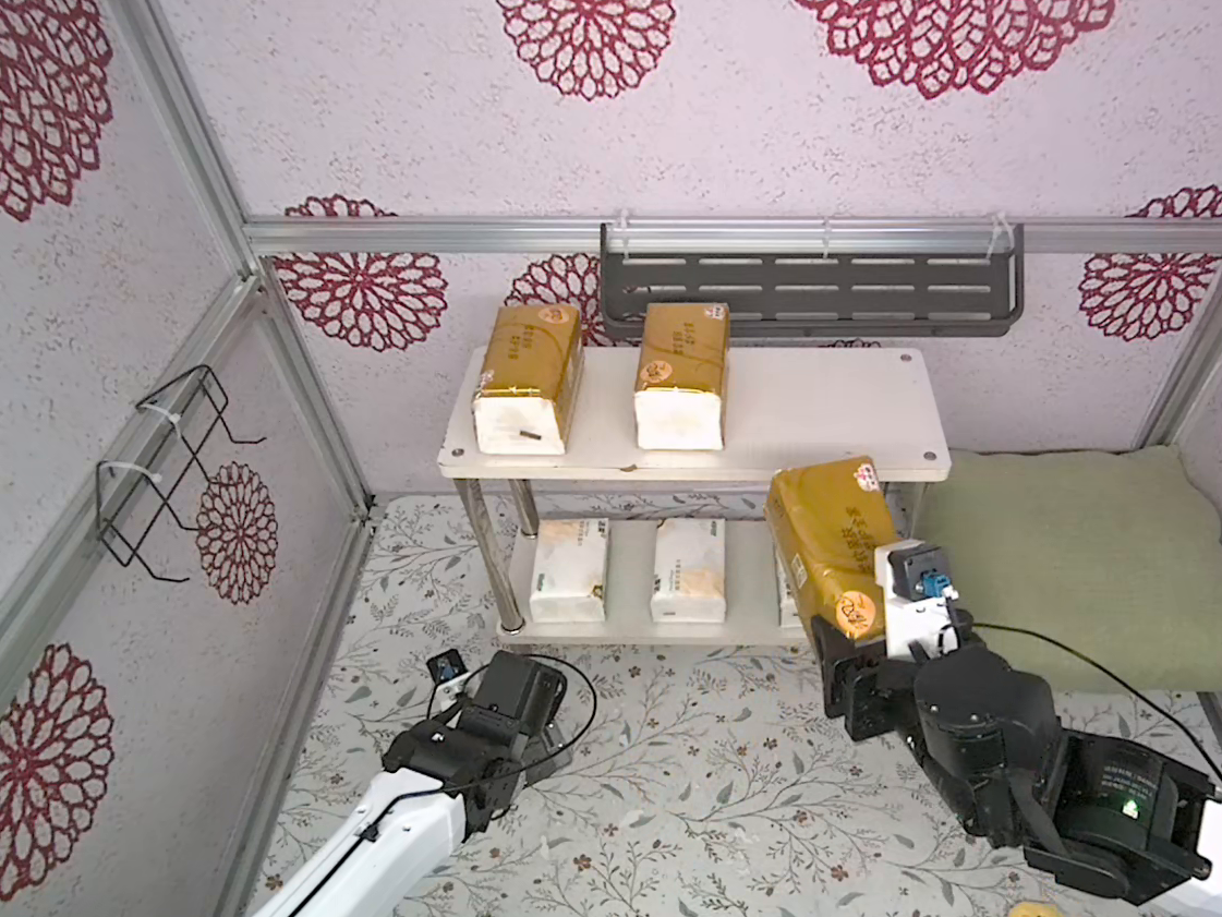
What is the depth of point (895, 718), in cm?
55.1
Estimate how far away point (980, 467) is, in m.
1.122
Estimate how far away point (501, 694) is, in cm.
65.3
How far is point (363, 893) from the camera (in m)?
0.478
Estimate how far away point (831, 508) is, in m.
0.630
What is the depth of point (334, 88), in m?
0.844
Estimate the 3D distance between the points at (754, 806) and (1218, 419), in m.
0.800
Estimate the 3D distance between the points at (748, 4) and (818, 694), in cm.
75.1
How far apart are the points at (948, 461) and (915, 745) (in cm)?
35.2
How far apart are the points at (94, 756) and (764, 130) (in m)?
0.913
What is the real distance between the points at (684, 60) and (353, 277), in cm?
47.9
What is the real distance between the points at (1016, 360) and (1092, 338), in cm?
9.9
